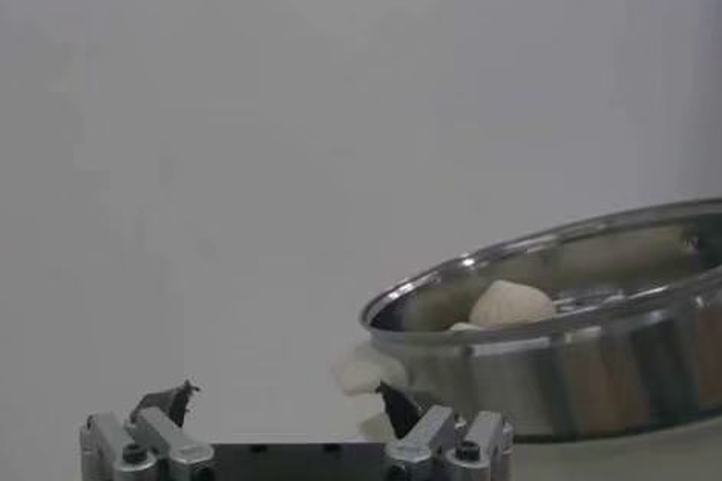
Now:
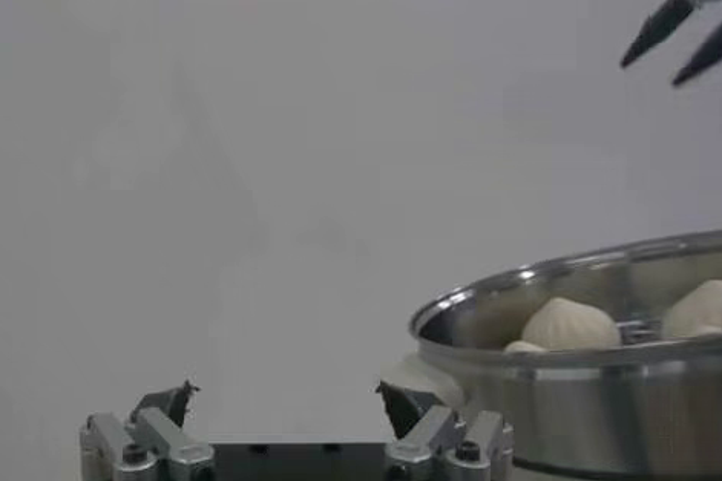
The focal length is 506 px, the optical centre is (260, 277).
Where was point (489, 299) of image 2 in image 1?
[436, 287]
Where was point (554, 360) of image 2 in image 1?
[490, 335]
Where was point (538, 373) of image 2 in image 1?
[476, 348]
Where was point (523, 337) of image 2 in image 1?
[469, 319]
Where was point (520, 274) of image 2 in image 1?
[463, 262]
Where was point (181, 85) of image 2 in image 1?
[135, 97]
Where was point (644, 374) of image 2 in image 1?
[567, 341]
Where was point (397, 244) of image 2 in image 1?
[354, 240]
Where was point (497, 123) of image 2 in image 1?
[440, 119]
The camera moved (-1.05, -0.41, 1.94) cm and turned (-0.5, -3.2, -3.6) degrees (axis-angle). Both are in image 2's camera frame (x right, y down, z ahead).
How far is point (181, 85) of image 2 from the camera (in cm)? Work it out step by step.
Same point in image 1: (135, 97)
Lens distortion: small
With the camera's turn undone = (135, 97) rotated by (0.5, 3.2, 3.6) degrees = (176, 88)
Parallax in x = 176 − 181 = -5 px, too small to triangulate
Depth by eye ≈ 62.7 cm
